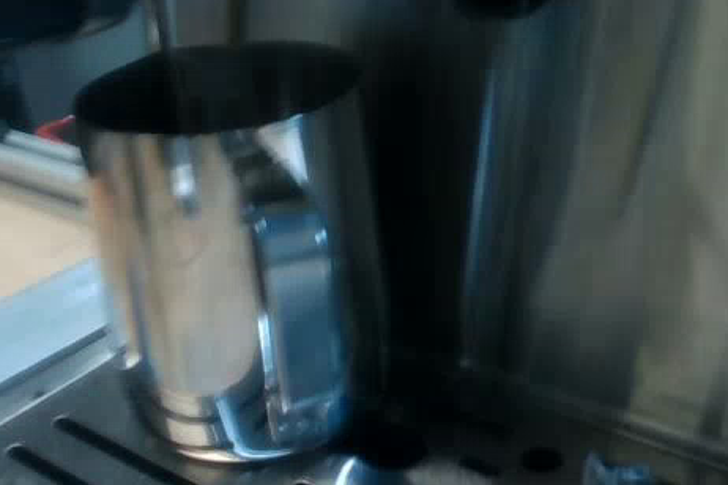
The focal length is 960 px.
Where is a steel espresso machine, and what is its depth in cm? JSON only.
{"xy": [435, 405], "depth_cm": 27.9}
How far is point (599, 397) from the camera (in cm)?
27.6
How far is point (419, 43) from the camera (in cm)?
25.7
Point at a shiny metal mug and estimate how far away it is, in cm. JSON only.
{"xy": [232, 203], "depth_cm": 22.4}
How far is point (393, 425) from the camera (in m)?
0.270
